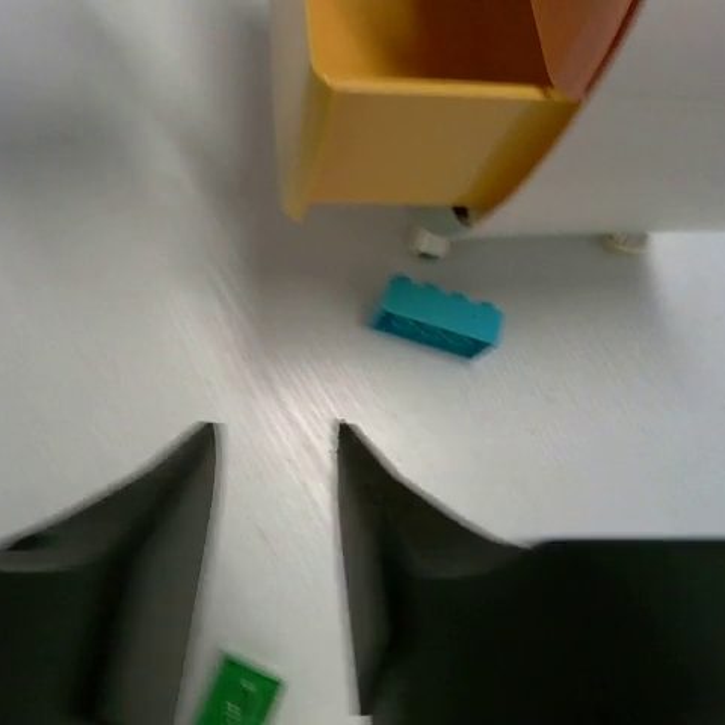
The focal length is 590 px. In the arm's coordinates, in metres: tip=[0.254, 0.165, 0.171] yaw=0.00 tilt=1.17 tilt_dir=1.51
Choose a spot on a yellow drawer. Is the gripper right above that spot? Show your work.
Yellow drawer: at (413, 101)
Spot straight below the gripper: (244, 489)
Error right in the image ≈ 0.036 m
Error up in the image ≈ 0.096 m
Image right, in the arm's axes = (cos(yaw), sin(yaw)) = (cos(0.00), sin(0.00)) = (1.000, 0.000)
Image up, in the arm's axes = (-sin(yaw), cos(yaw)) = (0.000, 1.000)
Move = error right × image right + error up × image up = 0.036 × (1.000, 0.000) + 0.096 × (0.000, 1.000) = (0.036, 0.096) m
New position = tip + move = (0.254, 0.165) + (0.036, 0.096) = (0.290, 0.261) m
Distance to move = √(0.036² + 0.096²) = 0.103 m
Lined up (within 0.02 m)? 0.103 ≥ 0.02, so no
